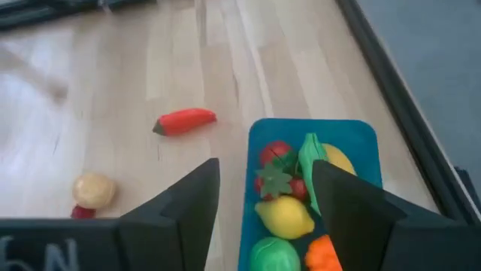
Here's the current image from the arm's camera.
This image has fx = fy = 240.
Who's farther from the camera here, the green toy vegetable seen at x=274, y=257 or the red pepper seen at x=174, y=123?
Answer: The red pepper
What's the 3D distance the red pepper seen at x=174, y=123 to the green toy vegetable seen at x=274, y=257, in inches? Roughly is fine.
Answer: 8 inches
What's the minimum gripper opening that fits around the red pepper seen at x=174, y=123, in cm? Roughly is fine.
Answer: 3 centimeters
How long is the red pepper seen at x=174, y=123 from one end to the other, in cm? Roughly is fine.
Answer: 9 centimeters
